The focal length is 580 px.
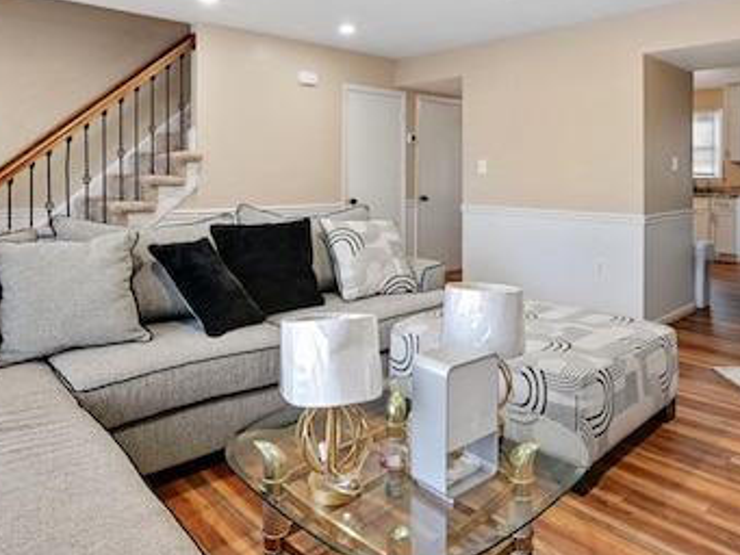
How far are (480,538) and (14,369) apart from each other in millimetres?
1627

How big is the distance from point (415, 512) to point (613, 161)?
11.4ft

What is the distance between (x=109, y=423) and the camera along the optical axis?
6.73 feet

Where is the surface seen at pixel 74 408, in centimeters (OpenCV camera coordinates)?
(-84, 36, 174)

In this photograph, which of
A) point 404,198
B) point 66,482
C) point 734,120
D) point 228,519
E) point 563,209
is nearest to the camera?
point 66,482

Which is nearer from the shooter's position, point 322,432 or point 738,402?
point 322,432

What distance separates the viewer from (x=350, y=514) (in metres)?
1.43

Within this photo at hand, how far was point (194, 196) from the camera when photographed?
442 cm

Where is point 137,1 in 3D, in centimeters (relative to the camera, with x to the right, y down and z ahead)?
(-157, -188, 378)

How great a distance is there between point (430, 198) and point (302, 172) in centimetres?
170

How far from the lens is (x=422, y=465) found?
1.48m

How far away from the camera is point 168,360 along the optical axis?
218cm

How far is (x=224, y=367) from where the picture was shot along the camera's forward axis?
7.51 ft

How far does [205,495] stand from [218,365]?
0.45 meters

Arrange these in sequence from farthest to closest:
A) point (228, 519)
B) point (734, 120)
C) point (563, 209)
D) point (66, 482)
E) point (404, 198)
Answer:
point (734, 120) > point (404, 198) > point (563, 209) > point (228, 519) > point (66, 482)

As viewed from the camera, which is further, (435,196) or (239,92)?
(435,196)

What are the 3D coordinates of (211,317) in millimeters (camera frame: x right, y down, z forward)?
(-649, 150, 2458)

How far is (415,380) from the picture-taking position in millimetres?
1417

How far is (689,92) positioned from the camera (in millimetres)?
4531

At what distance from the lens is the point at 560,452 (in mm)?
1672

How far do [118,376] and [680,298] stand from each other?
4.21 metres

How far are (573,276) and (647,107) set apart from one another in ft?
4.47

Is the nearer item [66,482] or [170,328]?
[66,482]
